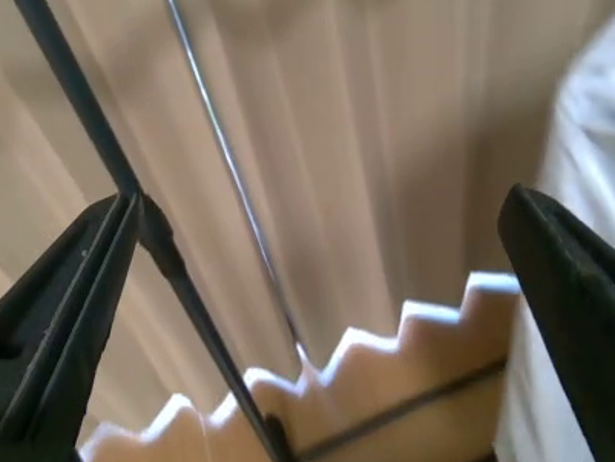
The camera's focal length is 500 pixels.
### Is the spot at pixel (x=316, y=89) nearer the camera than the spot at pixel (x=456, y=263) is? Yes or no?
Yes.

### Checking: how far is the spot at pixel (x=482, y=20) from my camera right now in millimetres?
788

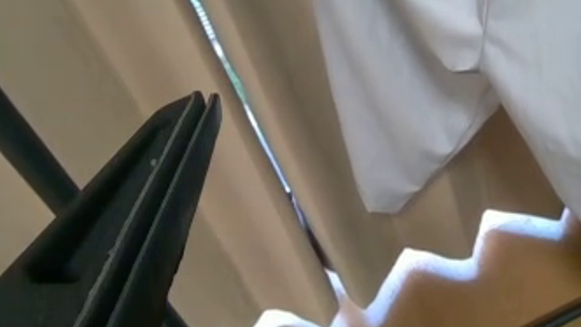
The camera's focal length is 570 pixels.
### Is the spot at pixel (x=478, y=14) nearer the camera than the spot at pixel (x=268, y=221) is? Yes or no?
Yes.

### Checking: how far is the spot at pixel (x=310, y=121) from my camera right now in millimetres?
748

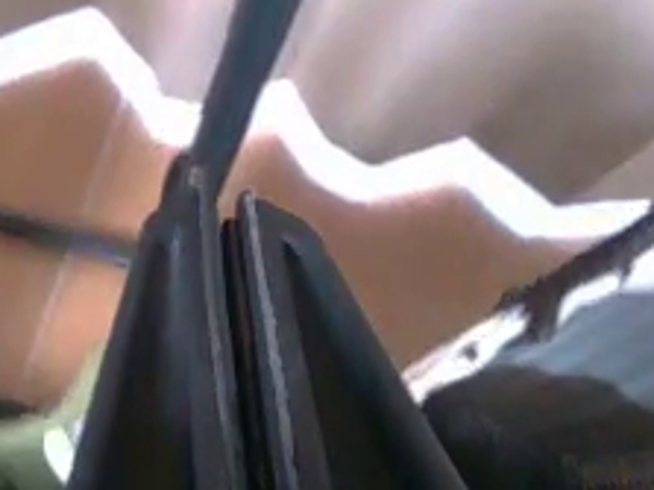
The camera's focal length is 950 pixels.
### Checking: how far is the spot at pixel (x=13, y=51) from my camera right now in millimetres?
839

